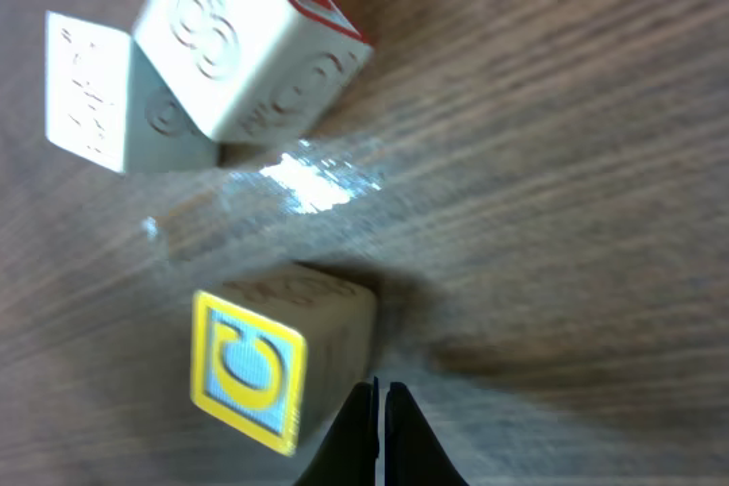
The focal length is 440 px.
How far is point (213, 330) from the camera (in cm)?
9.2
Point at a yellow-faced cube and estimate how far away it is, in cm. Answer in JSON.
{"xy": [281, 321], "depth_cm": 8.6}
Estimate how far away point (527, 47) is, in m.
0.083
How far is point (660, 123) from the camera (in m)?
0.076
